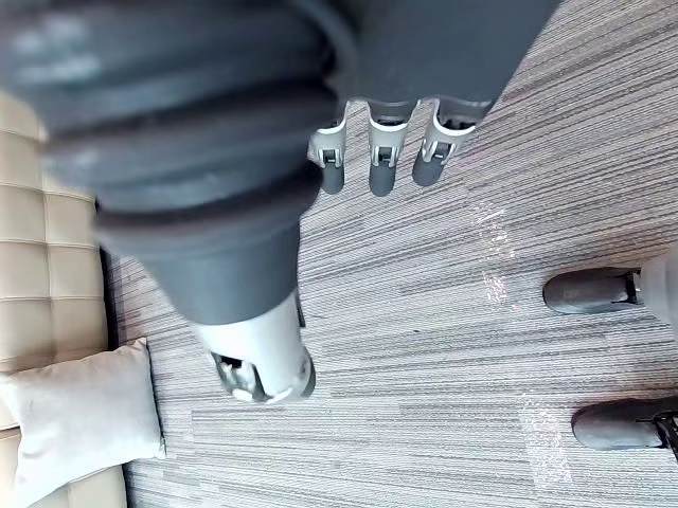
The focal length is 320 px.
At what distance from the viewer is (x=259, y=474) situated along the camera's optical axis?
0.837 metres

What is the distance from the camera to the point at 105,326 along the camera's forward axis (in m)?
1.242

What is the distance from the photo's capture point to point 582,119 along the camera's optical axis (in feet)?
1.597

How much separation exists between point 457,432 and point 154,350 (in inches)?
39.45

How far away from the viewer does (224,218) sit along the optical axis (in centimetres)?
7.1

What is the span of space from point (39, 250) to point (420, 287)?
4.285 ft

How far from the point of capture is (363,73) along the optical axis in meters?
0.061

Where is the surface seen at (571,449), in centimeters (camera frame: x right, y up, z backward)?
(38.3, -29.1, -50.0)

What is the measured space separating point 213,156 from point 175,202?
0.017 m

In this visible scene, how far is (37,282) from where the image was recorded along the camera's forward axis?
1085mm

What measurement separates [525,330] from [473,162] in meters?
0.305

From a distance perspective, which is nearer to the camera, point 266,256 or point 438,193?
point 266,256

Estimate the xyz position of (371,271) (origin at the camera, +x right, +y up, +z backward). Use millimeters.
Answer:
(87, -10, -677)

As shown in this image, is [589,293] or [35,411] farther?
[35,411]

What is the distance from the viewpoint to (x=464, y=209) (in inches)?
22.73

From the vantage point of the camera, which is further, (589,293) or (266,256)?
(589,293)

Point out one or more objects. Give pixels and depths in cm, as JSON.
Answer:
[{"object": "white cushion", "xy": [79, 418], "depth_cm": 94.4}]

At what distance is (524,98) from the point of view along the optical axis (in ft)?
1.732
